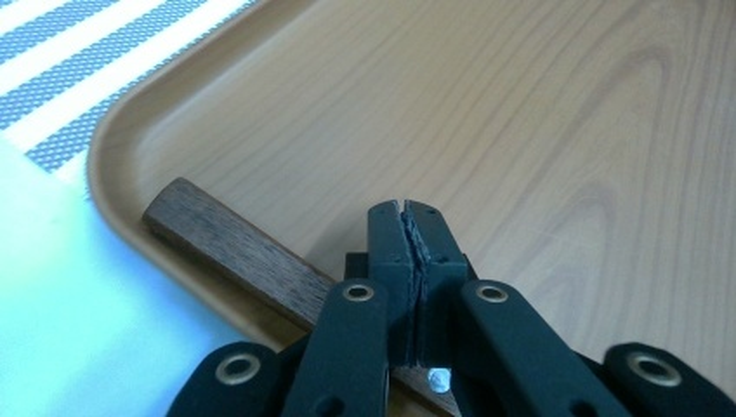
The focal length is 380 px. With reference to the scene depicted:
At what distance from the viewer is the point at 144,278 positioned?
4.15 inches

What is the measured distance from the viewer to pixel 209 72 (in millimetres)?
131

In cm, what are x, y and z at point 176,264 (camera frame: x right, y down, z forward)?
(-5.0, 1.5, 9.8)

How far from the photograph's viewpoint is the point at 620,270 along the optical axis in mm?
127

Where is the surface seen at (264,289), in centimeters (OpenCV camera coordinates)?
(-2.6, 2.0, 9.5)

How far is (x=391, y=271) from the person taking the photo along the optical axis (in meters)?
0.076

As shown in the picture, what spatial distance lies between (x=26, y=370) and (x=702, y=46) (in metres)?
0.297

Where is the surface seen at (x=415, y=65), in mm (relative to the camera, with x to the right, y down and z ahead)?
(19, -58, 152)

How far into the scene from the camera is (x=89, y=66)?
0.133 meters

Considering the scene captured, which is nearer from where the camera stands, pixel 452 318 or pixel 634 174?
pixel 452 318

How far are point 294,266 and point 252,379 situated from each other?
0.047m

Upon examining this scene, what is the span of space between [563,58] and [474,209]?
9.5 centimetres

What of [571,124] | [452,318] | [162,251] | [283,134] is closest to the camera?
[452,318]

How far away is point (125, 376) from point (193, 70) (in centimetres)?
9.5

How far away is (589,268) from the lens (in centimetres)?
12.5

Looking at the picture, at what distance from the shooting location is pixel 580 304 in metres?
0.119

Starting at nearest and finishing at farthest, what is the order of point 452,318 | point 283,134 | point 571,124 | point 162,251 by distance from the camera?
point 452,318
point 162,251
point 283,134
point 571,124

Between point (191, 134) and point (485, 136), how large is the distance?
10.4cm

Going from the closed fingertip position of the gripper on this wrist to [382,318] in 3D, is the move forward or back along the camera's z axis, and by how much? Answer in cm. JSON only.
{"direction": "back", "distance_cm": 5.1}

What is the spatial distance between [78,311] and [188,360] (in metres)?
0.032

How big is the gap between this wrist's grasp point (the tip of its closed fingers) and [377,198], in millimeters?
16

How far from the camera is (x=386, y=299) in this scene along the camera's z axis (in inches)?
2.67

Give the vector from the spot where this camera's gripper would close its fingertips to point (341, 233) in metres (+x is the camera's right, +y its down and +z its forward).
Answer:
(-0.018, 0.000, 0.003)

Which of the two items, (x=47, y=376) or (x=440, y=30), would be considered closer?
(x=47, y=376)

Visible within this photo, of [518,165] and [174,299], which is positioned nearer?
[174,299]

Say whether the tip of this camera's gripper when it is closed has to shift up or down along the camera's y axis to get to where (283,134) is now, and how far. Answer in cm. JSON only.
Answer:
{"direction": "up", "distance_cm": 3.3}

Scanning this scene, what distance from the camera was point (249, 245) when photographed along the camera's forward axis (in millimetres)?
100
